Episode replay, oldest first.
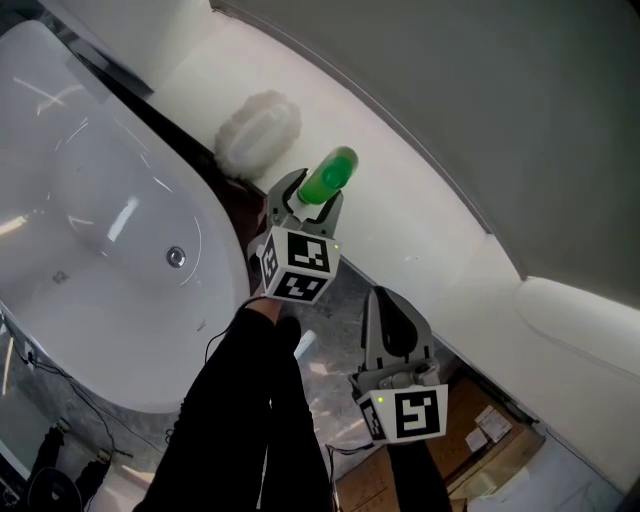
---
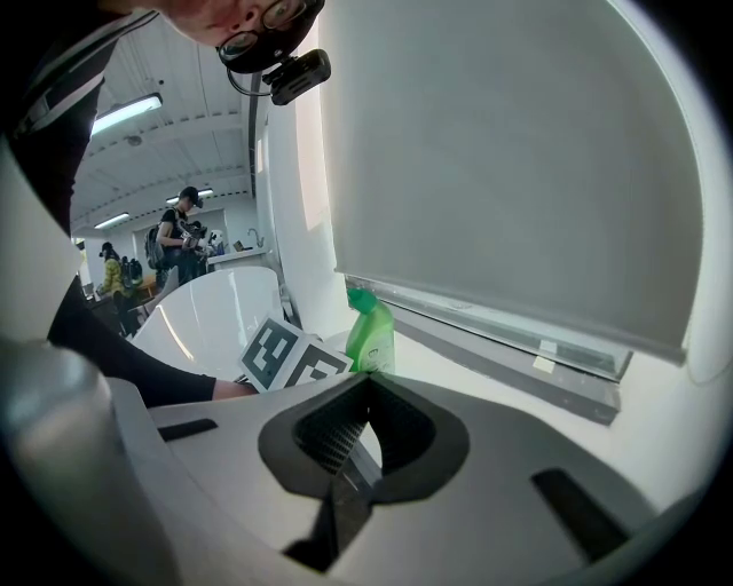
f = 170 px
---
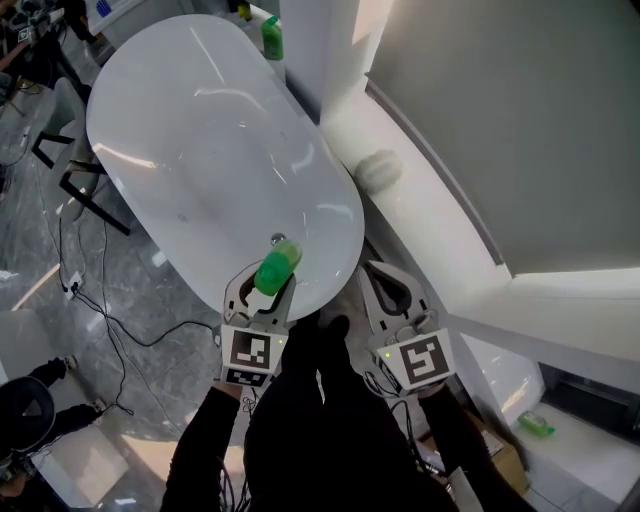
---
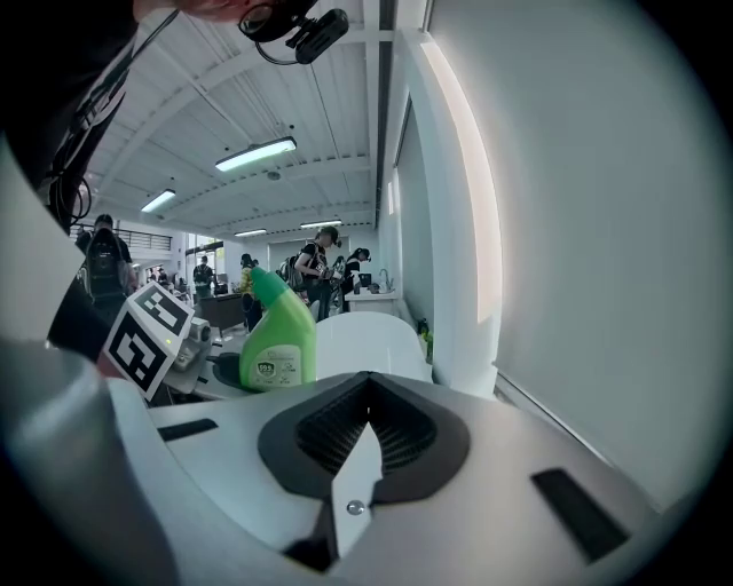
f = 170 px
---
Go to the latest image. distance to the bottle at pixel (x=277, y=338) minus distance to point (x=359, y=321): -1007 millimetres
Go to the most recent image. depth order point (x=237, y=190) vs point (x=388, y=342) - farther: point (x=237, y=190)
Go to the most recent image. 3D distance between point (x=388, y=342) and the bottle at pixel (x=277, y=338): 834 millimetres
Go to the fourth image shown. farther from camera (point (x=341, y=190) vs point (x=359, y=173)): point (x=341, y=190)
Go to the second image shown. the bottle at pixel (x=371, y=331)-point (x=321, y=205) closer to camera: the bottle at pixel (x=371, y=331)
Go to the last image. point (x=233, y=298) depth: 2759 millimetres
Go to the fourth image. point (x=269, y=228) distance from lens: 3866 millimetres
